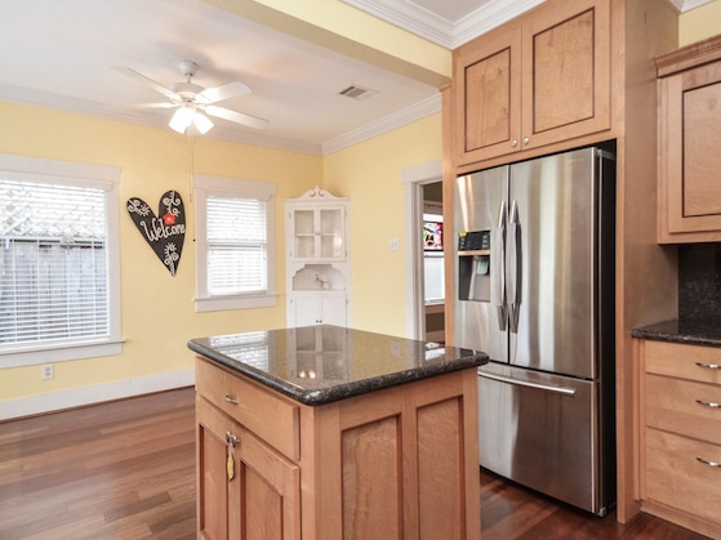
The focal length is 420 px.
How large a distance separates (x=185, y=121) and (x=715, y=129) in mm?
3031

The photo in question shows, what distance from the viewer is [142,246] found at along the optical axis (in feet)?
12.7

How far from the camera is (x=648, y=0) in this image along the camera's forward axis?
6.69 ft

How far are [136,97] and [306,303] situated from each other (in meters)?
2.51

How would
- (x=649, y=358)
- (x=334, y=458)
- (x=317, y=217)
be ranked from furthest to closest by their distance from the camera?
(x=317, y=217) → (x=649, y=358) → (x=334, y=458)

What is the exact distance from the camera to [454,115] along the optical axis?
2622mm

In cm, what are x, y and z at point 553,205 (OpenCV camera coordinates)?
(93, -31, 207)

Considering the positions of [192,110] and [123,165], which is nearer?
[192,110]

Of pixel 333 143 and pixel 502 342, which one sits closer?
pixel 502 342

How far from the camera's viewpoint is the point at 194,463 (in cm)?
261

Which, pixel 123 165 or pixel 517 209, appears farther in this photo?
pixel 123 165

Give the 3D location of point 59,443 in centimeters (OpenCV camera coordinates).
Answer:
(-207, 120, 288)

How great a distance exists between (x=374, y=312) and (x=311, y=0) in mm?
2917

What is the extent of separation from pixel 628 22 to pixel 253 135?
11.4 feet

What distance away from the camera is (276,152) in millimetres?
4703

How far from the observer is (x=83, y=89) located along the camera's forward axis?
3281 millimetres

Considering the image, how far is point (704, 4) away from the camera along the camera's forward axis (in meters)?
2.22

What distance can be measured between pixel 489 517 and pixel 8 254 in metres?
3.87

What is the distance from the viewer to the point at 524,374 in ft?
7.24

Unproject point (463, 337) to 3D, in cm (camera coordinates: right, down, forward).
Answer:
(60, 39, 250)

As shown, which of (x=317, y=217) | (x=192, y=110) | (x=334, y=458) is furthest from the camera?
(x=317, y=217)

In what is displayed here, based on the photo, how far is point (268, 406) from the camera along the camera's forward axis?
3.78ft

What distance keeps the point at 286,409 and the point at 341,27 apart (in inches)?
74.3
